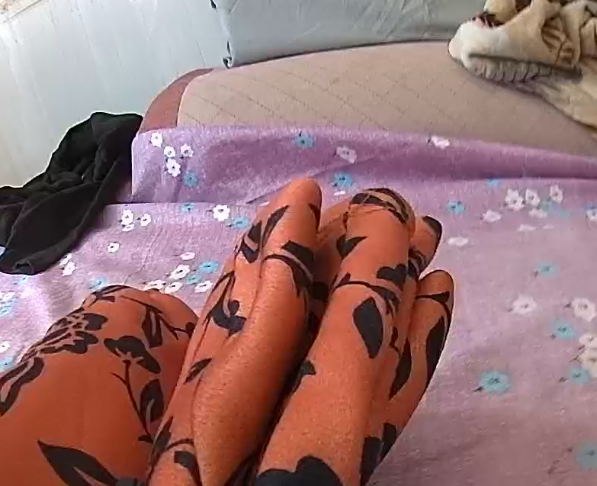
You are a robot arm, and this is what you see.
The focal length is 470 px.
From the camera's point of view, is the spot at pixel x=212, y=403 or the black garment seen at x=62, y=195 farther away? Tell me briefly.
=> Farther: the black garment seen at x=62, y=195
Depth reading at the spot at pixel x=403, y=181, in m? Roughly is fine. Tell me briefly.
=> That's 0.57 metres.
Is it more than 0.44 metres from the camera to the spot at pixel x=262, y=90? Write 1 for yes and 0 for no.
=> 1
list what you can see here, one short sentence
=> I can see fingers covered in orange fabric with a black floral print, a purple flowered sheet, a crumpled black cloth, a tan padded surface, a grey cushion-like object and a bunched beige and brown blanket.
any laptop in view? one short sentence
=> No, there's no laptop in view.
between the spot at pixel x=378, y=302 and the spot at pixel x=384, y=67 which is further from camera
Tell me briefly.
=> Probably the spot at pixel x=384, y=67.
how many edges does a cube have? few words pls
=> 12 edges
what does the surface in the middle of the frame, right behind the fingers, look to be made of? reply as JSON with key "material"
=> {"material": "fabric"}
